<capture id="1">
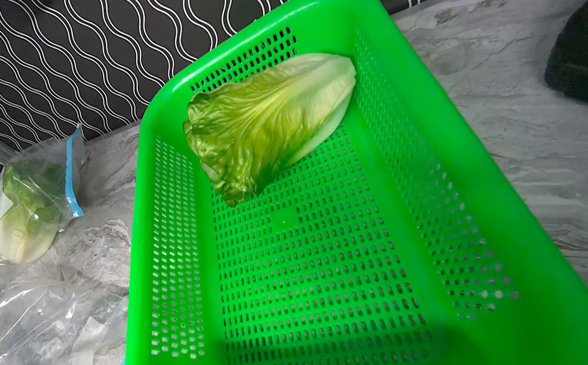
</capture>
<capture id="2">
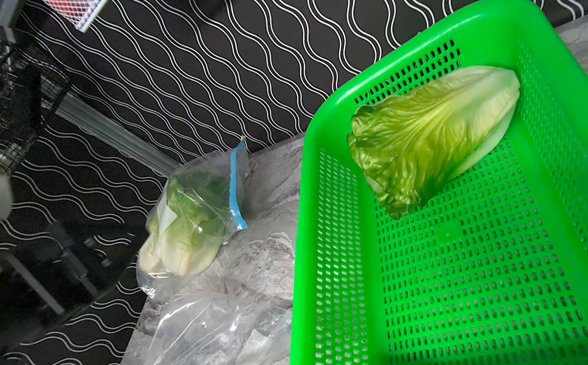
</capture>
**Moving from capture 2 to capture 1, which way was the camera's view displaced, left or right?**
Right.

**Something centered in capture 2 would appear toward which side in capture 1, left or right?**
Left.

